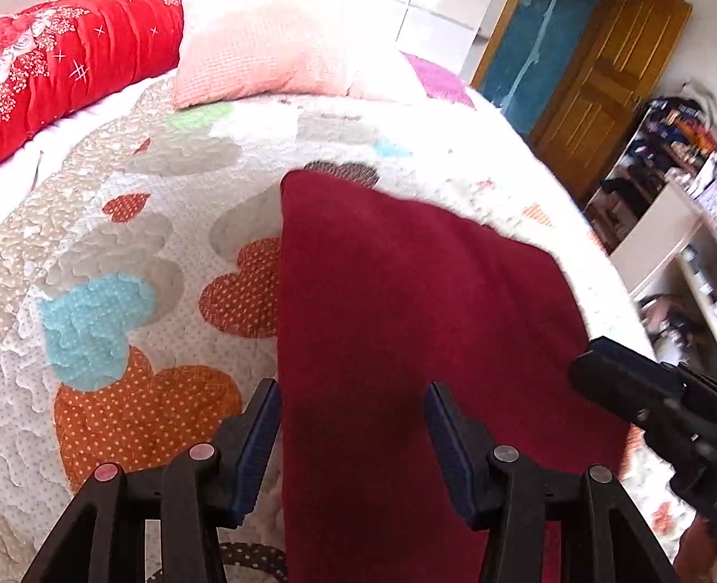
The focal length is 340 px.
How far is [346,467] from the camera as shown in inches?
4.63

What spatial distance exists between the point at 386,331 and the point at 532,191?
400mm

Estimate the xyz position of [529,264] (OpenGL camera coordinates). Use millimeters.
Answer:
(117, 19, -211)

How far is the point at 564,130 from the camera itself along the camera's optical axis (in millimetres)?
2279

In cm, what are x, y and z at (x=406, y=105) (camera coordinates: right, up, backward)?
(8.4, 32.1, -51.6)

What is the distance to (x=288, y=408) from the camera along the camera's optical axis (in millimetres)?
130

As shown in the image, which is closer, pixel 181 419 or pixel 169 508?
pixel 169 508

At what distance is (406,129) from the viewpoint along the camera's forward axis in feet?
1.497

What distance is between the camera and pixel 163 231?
0.746ft

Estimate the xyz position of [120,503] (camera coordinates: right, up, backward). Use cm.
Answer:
(-5.3, -4.7, -5.0)

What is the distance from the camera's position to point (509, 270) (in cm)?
20.1

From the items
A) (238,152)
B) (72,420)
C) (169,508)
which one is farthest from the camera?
(238,152)

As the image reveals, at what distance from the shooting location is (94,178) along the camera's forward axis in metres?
0.244

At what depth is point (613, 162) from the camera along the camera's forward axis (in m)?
1.768

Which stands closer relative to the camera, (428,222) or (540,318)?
(540,318)

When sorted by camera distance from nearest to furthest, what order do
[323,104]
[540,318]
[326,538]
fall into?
[326,538]
[540,318]
[323,104]

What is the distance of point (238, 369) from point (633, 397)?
0.189 meters

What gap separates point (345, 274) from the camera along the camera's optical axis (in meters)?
0.170

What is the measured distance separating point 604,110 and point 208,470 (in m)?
2.984

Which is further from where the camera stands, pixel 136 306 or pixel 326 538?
pixel 136 306

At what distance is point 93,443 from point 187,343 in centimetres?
8.1

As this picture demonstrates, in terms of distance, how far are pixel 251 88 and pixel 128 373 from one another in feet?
1.312

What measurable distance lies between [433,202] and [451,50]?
1.909 m
